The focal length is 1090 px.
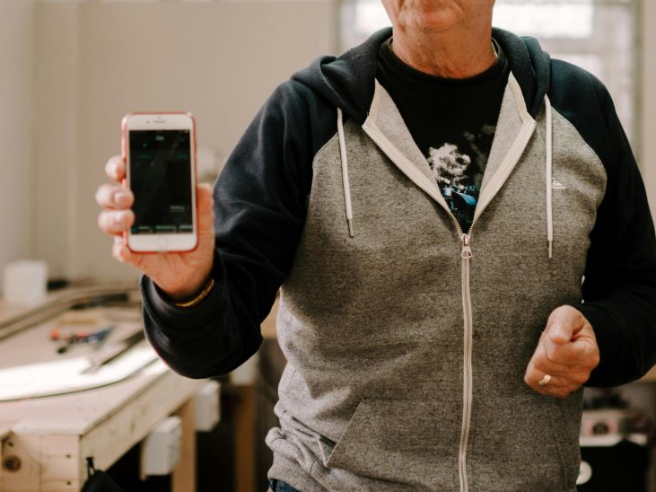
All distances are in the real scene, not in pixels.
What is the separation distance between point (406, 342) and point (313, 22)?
9.25 feet

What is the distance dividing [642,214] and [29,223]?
3.05m

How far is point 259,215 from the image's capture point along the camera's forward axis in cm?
142

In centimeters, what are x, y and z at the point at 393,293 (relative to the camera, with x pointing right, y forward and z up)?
(9, 145, -6)

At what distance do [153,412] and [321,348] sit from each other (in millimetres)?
1321

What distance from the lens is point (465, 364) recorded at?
56.7 inches

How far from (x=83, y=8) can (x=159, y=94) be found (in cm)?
43

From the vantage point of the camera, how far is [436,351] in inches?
56.8

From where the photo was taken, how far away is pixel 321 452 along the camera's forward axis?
1496 millimetres

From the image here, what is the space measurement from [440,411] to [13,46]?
9.77 feet

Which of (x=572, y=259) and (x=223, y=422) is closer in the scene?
(x=572, y=259)

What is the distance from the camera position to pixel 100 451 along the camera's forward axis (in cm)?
230

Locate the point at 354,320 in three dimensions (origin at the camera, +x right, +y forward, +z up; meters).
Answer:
(0.04, 1.46, -0.10)

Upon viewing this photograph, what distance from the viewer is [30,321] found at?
11.2ft

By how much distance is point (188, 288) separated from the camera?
128 cm

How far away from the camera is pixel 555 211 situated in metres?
1.47

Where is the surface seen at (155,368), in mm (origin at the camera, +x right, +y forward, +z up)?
(-403, 2756, -288)

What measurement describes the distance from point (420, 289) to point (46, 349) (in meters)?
1.77

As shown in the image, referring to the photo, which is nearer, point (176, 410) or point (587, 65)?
point (176, 410)

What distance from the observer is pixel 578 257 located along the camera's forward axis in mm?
1487

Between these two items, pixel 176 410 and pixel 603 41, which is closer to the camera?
pixel 176 410

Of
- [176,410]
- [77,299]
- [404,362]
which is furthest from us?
[77,299]

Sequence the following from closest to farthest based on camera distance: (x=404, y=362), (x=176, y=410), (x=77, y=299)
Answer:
(x=404, y=362) < (x=176, y=410) < (x=77, y=299)
